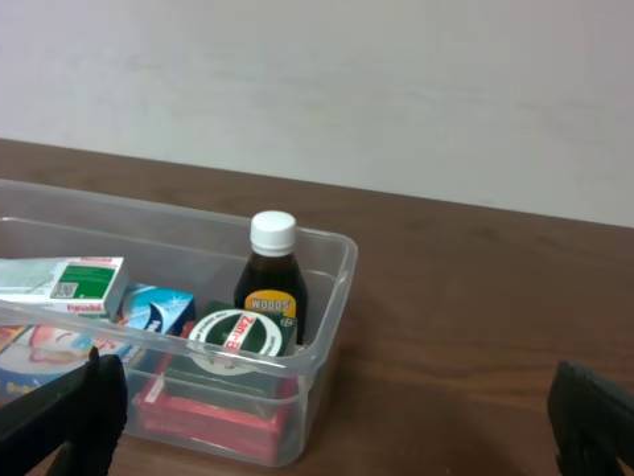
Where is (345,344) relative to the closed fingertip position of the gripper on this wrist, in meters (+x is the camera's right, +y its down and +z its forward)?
(0.019, 0.053, 0.256)

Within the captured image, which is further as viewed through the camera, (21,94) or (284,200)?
(21,94)

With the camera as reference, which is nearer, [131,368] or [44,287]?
[131,368]

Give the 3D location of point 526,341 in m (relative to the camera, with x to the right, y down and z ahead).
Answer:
(0.180, 0.089, 0.359)

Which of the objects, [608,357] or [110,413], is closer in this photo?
[110,413]

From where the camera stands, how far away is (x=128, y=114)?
25.82 inches

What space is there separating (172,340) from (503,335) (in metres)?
0.28

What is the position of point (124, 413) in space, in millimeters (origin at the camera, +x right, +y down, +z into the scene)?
(-44, 40, 99)

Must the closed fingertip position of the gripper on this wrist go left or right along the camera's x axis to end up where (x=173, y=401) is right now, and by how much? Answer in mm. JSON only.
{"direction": "left", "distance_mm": 86}

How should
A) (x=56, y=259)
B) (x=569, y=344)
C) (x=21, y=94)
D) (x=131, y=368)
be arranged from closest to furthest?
(x=131, y=368), (x=56, y=259), (x=569, y=344), (x=21, y=94)

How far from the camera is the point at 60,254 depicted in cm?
38.2

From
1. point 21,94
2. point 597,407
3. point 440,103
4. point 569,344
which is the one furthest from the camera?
point 21,94

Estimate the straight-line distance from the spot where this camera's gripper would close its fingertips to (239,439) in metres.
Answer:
0.18

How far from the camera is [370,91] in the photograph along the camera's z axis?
0.55 m

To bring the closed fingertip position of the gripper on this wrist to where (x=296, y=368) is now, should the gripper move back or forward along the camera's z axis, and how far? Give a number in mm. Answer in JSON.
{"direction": "forward", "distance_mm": 111}

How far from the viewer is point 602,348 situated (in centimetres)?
35.5

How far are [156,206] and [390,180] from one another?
1.156 ft

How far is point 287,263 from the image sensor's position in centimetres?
29.2

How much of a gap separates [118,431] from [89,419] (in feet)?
0.04

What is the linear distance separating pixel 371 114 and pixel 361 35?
0.10m

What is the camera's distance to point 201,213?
336 millimetres

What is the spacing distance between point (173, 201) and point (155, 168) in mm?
126

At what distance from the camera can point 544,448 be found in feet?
0.90

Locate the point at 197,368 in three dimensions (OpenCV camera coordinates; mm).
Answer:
(-63, 69, 230)

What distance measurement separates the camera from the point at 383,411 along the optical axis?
29.6 centimetres

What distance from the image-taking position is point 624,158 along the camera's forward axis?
51.9 cm

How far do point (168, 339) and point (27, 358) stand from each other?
13.7 centimetres
